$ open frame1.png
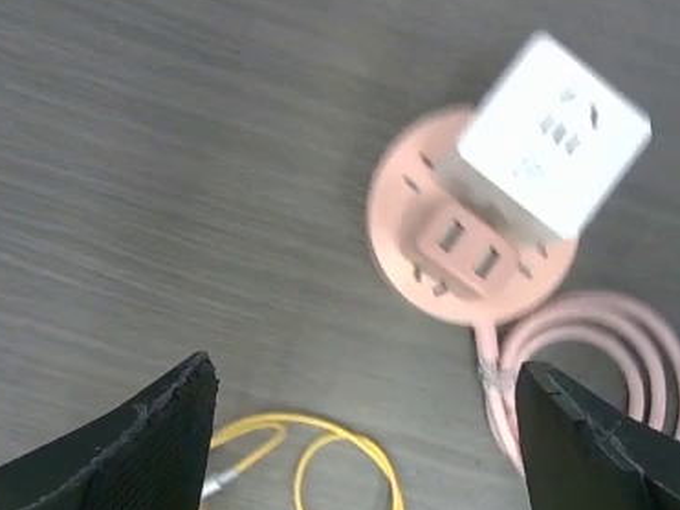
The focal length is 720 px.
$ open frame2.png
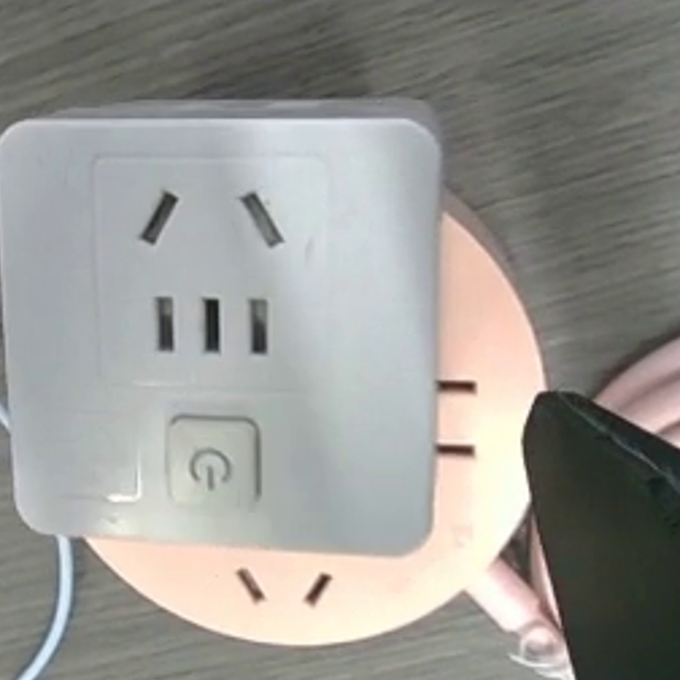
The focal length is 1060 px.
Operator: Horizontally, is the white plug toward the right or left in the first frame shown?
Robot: Right.
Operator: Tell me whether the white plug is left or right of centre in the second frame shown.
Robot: Left.
